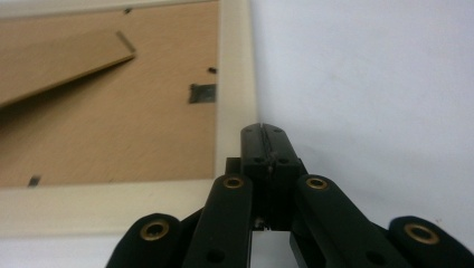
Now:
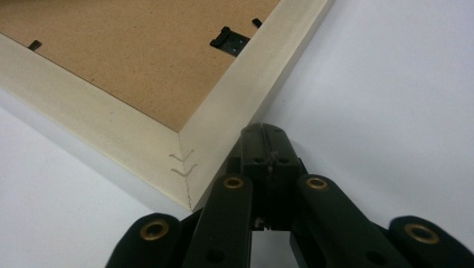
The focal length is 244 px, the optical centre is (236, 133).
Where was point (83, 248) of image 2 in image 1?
out of view
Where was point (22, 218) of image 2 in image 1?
out of view
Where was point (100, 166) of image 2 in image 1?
out of view
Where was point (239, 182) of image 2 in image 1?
on the gripper
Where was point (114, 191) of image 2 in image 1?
out of view
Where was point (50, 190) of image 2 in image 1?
out of view
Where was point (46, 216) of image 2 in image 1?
out of view
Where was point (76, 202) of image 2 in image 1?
out of view
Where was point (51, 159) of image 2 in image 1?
out of view
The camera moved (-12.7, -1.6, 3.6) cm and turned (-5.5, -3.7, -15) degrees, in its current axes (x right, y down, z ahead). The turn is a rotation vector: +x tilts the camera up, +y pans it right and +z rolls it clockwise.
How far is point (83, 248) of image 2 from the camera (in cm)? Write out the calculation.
Same point in image 1: out of view, so can't triangulate
Estimated depth ≈ 10.0 cm
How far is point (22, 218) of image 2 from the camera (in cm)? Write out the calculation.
Same point in image 1: out of view, so can't triangulate
Estimated depth ≈ 10.6 cm
